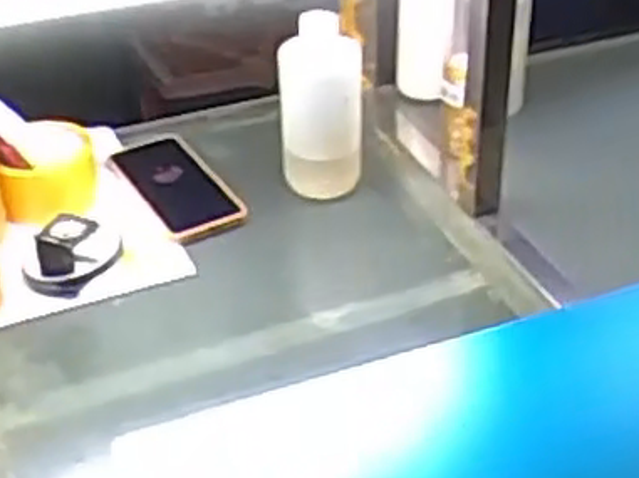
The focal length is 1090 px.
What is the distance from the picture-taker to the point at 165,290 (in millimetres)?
919

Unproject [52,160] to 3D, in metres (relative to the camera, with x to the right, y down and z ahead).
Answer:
(-0.246, -0.072, 1.010)

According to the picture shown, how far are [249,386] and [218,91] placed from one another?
1.487 feet

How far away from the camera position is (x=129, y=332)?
2.890 ft

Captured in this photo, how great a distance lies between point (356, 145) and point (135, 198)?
21.2 cm

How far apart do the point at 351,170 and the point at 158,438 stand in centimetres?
31.1

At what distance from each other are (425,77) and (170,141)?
12.66 inches

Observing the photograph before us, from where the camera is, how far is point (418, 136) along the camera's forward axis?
1.19 m

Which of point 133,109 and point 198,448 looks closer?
point 198,448

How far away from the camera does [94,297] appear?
2.985 feet

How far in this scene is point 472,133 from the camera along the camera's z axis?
96.5cm

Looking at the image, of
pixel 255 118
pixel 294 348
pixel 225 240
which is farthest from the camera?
pixel 255 118

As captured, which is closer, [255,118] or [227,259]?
[227,259]

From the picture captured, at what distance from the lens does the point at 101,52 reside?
42.52 inches

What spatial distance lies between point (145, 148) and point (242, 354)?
0.32 m

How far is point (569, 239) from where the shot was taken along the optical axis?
101.2cm

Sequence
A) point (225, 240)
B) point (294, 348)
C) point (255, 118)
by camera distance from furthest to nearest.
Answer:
point (255, 118), point (225, 240), point (294, 348)

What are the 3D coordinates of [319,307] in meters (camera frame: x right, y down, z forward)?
(0.000, 0.057, 0.904)

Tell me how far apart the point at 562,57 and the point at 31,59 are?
0.61m

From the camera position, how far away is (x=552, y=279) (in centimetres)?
102.6

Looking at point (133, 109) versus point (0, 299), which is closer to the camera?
point (0, 299)

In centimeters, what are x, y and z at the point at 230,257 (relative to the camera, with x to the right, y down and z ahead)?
(-7.8, 1.6, 95.6)

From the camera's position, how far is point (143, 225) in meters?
0.97
